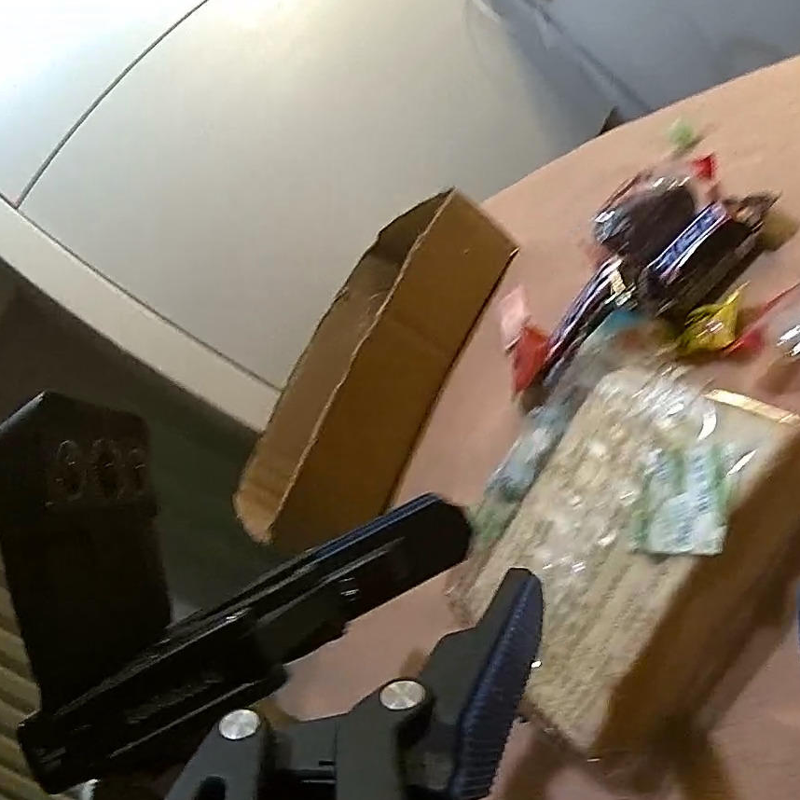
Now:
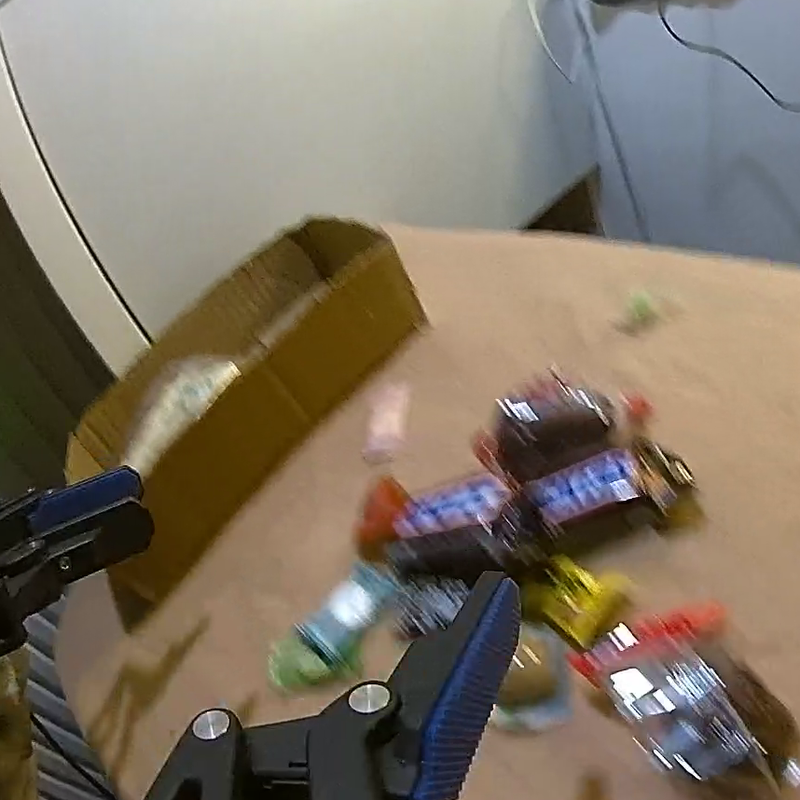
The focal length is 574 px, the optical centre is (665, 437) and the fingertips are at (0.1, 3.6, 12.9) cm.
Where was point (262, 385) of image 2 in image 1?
[392, 337]
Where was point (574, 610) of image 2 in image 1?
[715, 327]
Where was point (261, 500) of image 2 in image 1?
[428, 433]
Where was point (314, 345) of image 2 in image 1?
[423, 286]
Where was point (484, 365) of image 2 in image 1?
[577, 239]
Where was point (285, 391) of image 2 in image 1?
[414, 335]
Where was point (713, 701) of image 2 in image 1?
out of view
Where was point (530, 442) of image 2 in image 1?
[629, 233]
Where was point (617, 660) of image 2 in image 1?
[779, 319]
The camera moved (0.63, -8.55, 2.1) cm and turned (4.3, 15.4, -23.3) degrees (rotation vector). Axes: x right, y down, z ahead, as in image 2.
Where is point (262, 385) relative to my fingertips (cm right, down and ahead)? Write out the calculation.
Match in image 1: (392, 337)
Lens distortion: too large to triangulate
Estimated depth ≈ 24.4 cm
Right of the camera ≈ -21.0 cm
Down from the camera ≈ -2.7 cm
From the fingertips = (right, down, depth) - fingertips = (-21.0, -2.7, 24.4) - (0.1, 3.6, 12.9) = (-21.1, -6.3, 11.5) cm
Would the fingertips close on that exact spot? no
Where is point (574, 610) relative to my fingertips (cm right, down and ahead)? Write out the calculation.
Match in image 1: (715, 327)
Lens distortion: small
With the camera's turn undone = (715, 327) rotated by (-4.3, -15.4, 23.3) degrees = (595, 367)
Disparity in y = 367 - 610 = -243 px
Pixels from centre = 367 - 437 = -70 px
Depth = (focal length · move down - pixels from centre · move ahead) / disparity = (574 · (-8.55) - (-70) · 2.1) / (-243) = (-4907.7 - (-147)) / (-243) = -4760.7 / (-243) = 19.6 cm
Right of the camera ≈ -3.2 cm
Down from the camera ≈ 6.2 cm
From the fingertips = (right, down, depth) - fingertips = (-3.2, 6.2, 19.6) - (0.1, 3.6, 12.9) = (-3.3, 2.6, 6.7) cm
Would the fingertips close on that exact spot? no
